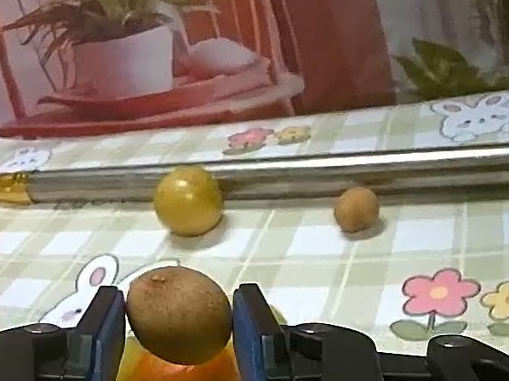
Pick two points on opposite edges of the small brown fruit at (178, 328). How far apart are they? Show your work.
Actual size ≈ 2.3 cm
Edges: (178, 266), (178, 364)
Size in pixels = 364 − 266 = 98 px
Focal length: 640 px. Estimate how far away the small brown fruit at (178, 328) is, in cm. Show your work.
Distance = focal length × actual size / size in pixels = 640 × 2.3 / 98 = 15.0 cm
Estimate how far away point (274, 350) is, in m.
0.104
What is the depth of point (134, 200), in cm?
53.5
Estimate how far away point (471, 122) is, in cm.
48.3
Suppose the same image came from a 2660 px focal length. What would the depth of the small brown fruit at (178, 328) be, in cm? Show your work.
Distance = focal length × actual size / size in pixels = 2660 × 2.3 / 98 = 62.4 cm
